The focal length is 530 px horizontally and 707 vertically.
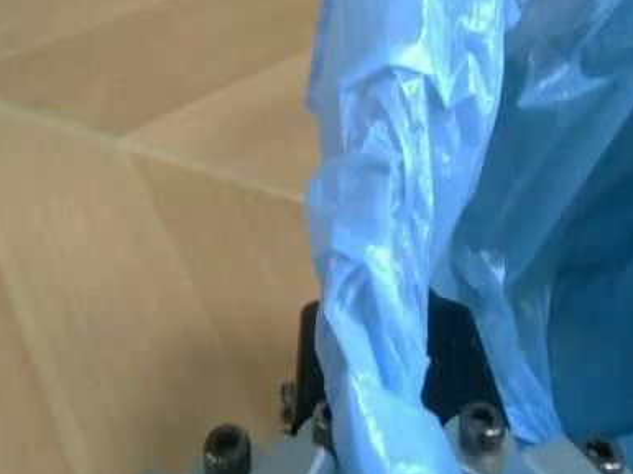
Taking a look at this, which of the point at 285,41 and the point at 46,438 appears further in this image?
the point at 285,41

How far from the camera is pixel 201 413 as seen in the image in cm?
46.9

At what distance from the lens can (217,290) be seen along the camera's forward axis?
52.7cm

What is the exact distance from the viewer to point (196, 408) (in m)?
0.471

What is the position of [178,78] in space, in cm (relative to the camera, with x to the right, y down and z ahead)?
(-16.3, -13.9, 64.2)

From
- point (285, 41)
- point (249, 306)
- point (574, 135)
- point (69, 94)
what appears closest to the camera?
point (574, 135)

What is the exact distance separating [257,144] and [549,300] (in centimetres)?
41.5

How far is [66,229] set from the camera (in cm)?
53.2

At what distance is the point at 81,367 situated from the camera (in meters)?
0.472

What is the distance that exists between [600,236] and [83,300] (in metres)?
0.439

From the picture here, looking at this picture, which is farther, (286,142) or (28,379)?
(286,142)

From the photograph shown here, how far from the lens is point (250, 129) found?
624 mm

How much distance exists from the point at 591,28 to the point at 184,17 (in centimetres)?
59.4

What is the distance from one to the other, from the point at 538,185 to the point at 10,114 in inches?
22.21

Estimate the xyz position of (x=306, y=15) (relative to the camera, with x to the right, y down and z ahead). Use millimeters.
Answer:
(-13, -218, 723)

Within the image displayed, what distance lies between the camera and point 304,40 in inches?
27.53

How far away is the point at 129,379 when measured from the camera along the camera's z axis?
47.4 centimetres

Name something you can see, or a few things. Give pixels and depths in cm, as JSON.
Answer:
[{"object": "bag", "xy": [600, 186], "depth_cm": 22.2}]
